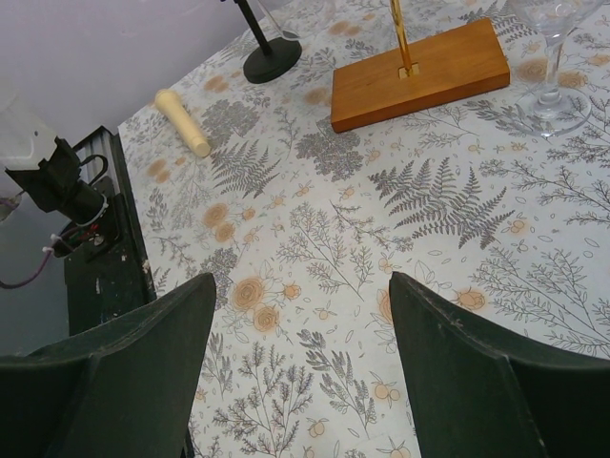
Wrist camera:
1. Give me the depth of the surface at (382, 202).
Approximately 0.407 m.
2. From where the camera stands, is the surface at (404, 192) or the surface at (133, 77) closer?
The surface at (404, 192) is closer.
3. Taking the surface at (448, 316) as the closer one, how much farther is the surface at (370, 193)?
I'd say 0.325 m.
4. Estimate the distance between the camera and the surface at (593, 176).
About 0.328 m from the camera.
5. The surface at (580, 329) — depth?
0.270 m, roughly.
